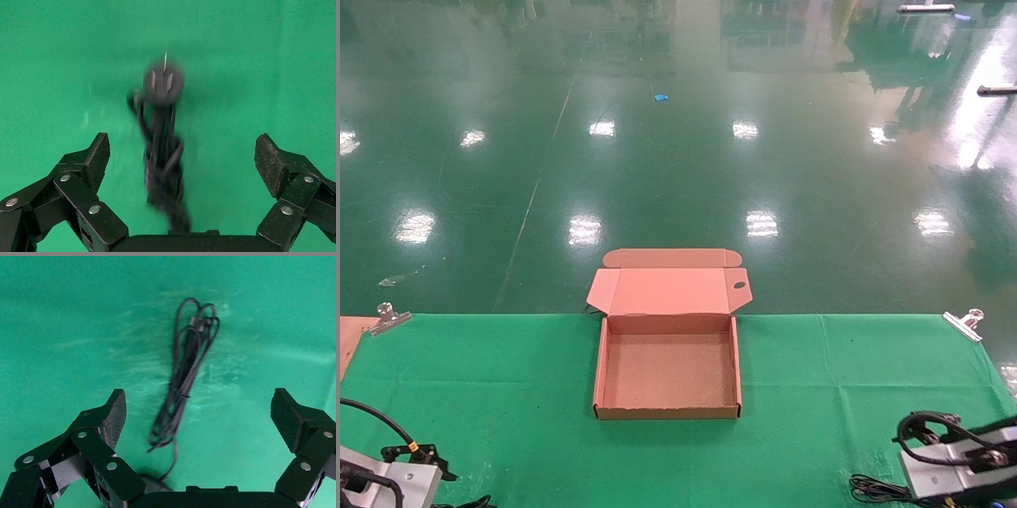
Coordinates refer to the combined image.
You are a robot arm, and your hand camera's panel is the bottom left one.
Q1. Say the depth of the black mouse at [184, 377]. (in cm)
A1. 22.4 cm

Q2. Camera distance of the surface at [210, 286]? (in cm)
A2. 21.2 cm

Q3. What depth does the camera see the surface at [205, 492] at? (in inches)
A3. 2.6 in

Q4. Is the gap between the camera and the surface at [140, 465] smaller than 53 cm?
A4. yes

